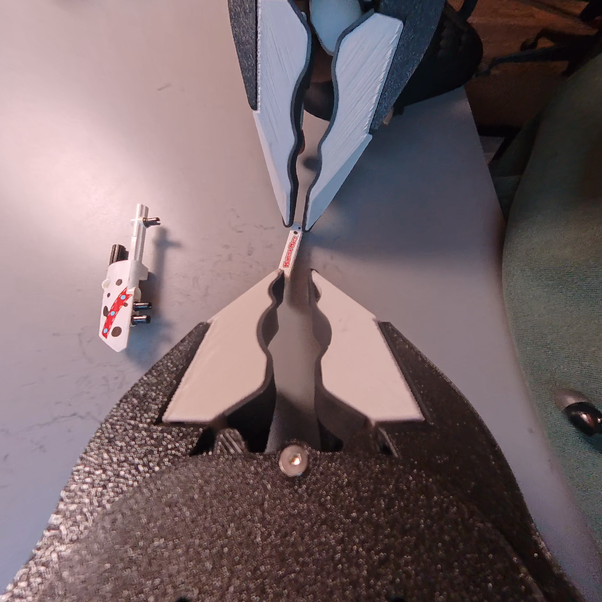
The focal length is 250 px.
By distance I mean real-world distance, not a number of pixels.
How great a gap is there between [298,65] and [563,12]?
239.4 centimetres

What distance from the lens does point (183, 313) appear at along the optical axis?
0.523ft

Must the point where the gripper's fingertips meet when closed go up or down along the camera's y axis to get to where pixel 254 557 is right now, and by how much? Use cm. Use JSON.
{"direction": "down", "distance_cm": 5.5}

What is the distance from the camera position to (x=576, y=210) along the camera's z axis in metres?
0.14

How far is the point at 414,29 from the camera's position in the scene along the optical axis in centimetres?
10.7

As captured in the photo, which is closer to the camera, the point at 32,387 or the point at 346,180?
the point at 32,387

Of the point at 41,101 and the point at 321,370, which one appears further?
the point at 41,101

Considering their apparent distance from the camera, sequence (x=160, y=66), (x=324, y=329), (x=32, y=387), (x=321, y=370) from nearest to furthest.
1. (x=321, y=370)
2. (x=324, y=329)
3. (x=32, y=387)
4. (x=160, y=66)

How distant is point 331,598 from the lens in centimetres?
3.7

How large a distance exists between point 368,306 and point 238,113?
0.19m

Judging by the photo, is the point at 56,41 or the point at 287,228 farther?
the point at 56,41

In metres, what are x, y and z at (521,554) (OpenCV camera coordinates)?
(0.038, 0.044, 0.043)

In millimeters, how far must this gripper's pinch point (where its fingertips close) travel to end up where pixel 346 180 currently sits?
96

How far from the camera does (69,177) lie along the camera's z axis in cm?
18.4

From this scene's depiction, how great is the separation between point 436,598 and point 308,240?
16.7 cm

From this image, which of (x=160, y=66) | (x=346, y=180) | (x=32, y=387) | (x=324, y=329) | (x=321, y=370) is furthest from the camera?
(x=160, y=66)

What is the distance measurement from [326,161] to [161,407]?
13.7cm

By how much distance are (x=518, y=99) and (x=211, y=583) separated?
1.583 feet

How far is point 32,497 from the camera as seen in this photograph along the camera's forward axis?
12.7 centimetres

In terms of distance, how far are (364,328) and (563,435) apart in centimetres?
13.7

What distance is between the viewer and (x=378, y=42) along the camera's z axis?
111mm

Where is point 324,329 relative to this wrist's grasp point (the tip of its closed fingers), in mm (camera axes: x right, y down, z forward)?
(9, 26, -52)

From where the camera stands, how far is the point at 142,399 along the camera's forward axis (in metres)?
0.07

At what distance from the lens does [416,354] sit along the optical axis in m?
0.08

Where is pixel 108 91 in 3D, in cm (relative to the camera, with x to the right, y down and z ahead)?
(-16.2, -17.6, 21.1)

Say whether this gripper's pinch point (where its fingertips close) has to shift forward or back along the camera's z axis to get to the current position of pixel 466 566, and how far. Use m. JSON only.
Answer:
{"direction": "back", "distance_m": 0.113}

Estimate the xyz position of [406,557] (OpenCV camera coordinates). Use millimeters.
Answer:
(17, 41, 40)
